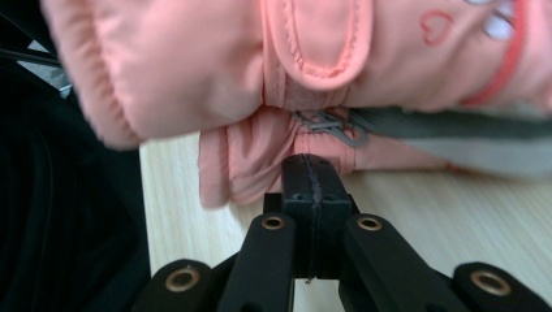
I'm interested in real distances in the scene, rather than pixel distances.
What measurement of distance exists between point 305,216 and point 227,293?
3.4 centimetres

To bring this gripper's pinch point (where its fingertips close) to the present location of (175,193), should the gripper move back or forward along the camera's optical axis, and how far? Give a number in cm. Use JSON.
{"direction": "forward", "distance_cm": 3.2}

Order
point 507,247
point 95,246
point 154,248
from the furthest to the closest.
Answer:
1. point 95,246
2. point 154,248
3. point 507,247

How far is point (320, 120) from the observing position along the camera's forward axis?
0.366ft

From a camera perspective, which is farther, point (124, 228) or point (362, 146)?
point (124, 228)

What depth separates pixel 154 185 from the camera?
15.0 cm

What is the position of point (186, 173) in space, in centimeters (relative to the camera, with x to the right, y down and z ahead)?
(-4.6, 0.9, 14.8)

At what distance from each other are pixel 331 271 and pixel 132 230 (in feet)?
0.669

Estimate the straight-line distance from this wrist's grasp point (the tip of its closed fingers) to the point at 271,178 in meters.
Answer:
0.010

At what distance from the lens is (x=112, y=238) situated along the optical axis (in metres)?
0.226

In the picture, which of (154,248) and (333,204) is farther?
(154,248)

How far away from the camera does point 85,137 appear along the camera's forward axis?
10.31 inches

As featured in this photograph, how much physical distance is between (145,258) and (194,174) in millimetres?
124

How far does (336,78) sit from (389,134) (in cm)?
5.2

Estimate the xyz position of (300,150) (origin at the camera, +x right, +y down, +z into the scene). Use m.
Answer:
(0.010, -0.003, 0.114)

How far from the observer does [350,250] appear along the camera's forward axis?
6.6 cm

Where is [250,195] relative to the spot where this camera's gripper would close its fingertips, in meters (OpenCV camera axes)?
(-0.019, 0.008, 0.002)

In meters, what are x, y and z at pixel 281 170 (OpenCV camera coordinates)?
(0.002, 0.005, 0.095)

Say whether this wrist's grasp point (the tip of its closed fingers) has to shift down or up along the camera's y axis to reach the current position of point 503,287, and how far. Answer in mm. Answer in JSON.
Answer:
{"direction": "down", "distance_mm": 16}

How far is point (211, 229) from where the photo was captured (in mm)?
132

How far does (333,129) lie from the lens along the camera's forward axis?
0.366 ft

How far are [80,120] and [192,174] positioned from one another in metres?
0.194

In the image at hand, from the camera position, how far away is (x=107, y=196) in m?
0.241

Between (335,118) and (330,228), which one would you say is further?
(335,118)

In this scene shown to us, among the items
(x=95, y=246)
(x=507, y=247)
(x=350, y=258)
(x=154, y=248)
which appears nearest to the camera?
(x=350, y=258)

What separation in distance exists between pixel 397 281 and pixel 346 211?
0.087 feet

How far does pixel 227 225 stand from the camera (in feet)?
0.429
